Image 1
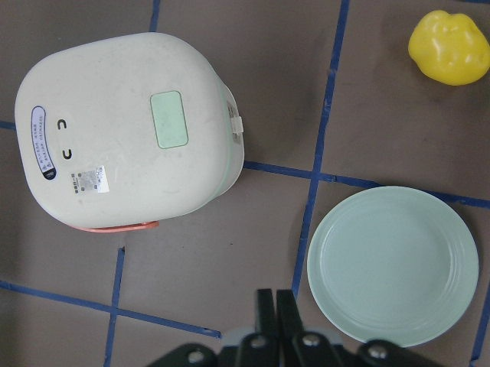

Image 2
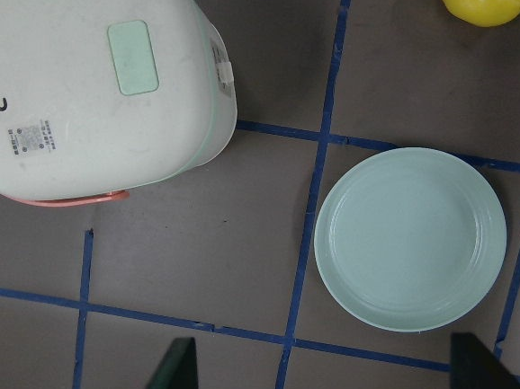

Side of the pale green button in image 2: left.
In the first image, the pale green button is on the left.
